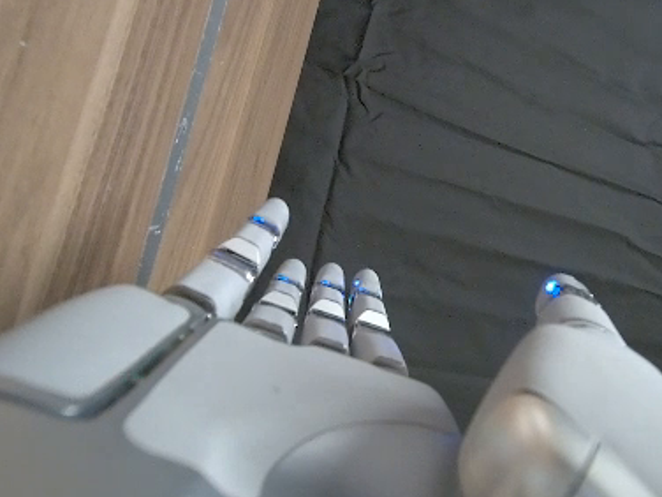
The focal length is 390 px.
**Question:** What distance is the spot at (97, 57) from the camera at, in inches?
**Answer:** 7.2 in.

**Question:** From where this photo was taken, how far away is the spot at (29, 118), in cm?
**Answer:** 15.9 cm.

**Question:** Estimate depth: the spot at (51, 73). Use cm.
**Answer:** 16.3 cm.

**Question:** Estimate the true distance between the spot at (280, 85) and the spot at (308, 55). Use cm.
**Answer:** 20.1 cm.

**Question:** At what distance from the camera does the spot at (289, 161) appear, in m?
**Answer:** 0.616 m.

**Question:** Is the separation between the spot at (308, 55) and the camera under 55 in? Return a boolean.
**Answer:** True

